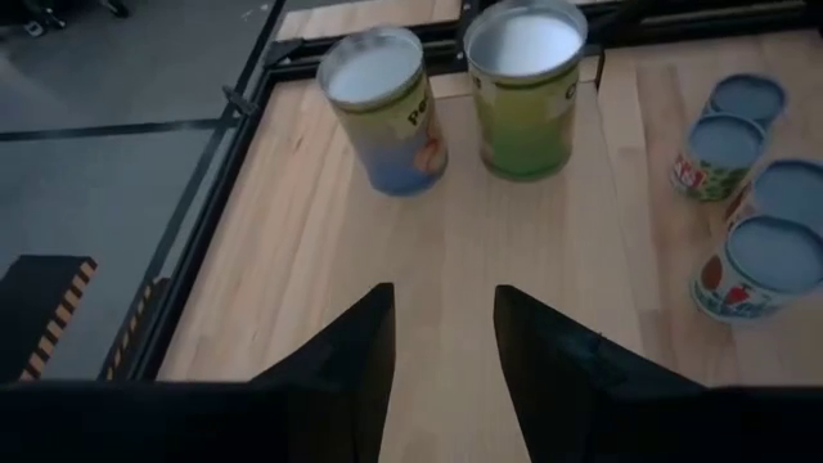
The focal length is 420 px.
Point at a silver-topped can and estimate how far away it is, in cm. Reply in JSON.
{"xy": [761, 270], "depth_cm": 29.9}
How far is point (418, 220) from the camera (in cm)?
30.6
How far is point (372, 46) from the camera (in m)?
0.259
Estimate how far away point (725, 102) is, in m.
0.429
